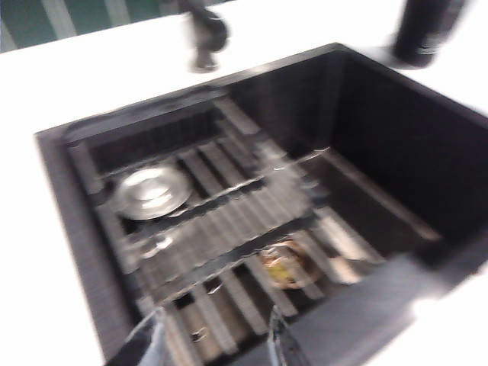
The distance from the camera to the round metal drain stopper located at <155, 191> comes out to forty-two centimetres.
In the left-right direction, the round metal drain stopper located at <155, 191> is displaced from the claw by eleven centimetres to the left.
